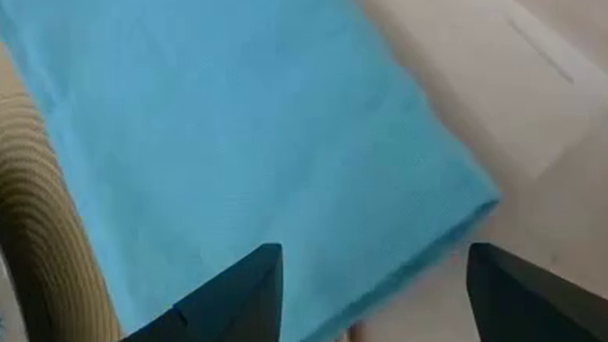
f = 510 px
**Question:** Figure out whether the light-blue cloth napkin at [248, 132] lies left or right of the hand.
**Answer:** Left.

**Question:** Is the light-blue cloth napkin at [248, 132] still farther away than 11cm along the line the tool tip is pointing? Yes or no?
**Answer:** No.

